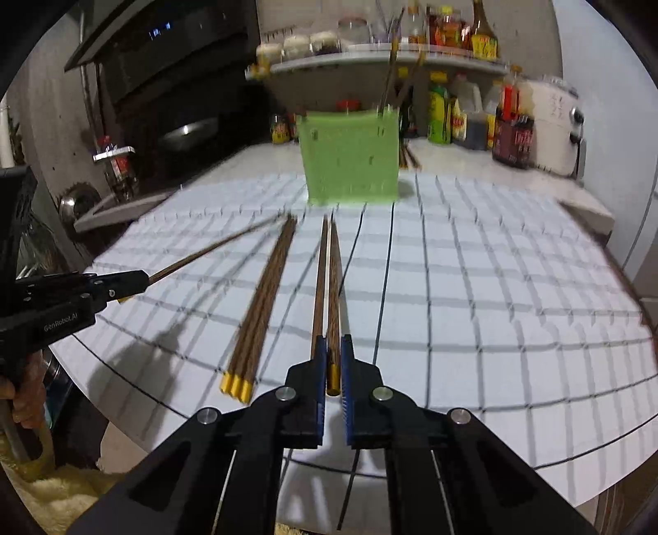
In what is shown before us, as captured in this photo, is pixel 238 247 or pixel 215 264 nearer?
pixel 215 264

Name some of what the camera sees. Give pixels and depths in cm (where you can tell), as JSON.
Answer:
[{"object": "green slotted utensil holder", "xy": [350, 161], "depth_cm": 31.7}, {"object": "white appliance", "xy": [554, 127]}]

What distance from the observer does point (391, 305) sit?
0.686 ft

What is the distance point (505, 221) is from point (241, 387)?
1.220 feet

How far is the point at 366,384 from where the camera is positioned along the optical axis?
0.285 feet

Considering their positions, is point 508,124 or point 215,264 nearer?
point 215,264

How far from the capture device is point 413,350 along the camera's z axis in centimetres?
17.4

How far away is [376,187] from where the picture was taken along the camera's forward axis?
34.0 cm

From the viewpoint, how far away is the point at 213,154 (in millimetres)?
738

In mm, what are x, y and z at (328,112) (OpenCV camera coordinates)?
(-13, -582, 733)

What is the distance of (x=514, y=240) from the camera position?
0.847ft

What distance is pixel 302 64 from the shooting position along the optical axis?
0.529 meters

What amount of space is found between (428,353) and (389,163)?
258 mm

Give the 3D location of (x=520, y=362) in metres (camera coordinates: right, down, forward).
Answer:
(0.144, 0.062, 0.147)

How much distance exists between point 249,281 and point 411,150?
1.901 ft

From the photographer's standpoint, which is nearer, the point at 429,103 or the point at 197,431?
the point at 197,431

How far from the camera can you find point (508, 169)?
1.593ft
